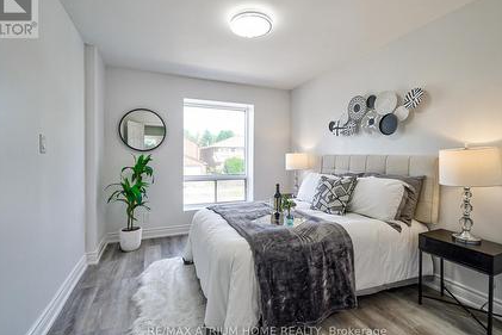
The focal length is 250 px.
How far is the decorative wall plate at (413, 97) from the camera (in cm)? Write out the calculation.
Edges: (403, 97), (423, 97)
True size ~ 20.5 cm
Size in pixels = 423 - 403 = 20 px
Distance = focal length * true size / size in pixels = 250 * 20.5 / 20 = 256.2 cm
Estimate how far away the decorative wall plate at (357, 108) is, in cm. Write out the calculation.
Edges: (357, 95), (357, 121)
True size ~ 34.2 cm
Size in pixels = 121 - 95 = 26 px
Distance = focal length * true size / size in pixels = 250 * 34.2 / 26 = 328.8 cm
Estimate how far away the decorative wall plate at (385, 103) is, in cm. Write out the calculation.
Edges: (384, 91), (384, 114)
True size ~ 26.7 cm
Size in pixels = 114 - 91 = 23 px
Distance = focal length * true size / size in pixels = 250 * 26.7 / 23 = 290.2 cm
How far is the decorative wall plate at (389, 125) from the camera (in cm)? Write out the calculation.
Edges: (388, 113), (388, 135)
True size ~ 25.4 cm
Size in pixels = 135 - 113 = 22 px
Distance = focal length * true size / size in pixels = 250 * 25.4 / 22 = 288.6 cm
